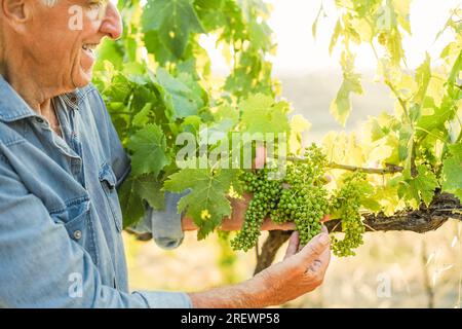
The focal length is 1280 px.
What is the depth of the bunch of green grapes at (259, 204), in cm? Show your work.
Endpoints: (258, 169), (246, 251)
Physical size ~ 12.6 cm
Size in the image = sqrt((258 - 246)**2 + (251 - 169)**2) = 83 px
Depth = focal length * physical size / size in the image = 1280 * 12.6 / 83 = 194.3 cm
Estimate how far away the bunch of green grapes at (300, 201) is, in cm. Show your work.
Endpoints: (326, 157), (299, 242)
Physical size ~ 13.3 cm
Size in the image = sqrt((326 - 299)**2 + (242 - 157)**2) = 89 px
Depth = focal length * physical size / size in the image = 1280 * 13.3 / 89 = 191.3 cm
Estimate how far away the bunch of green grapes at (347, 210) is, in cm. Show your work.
Endpoints: (347, 176), (348, 256)
Physical size ~ 12.2 cm
Size in the image = sqrt((348 - 347)**2 + (256 - 176)**2) = 80 px
Depth = focal length * physical size / size in the image = 1280 * 12.2 / 80 = 195.2 cm
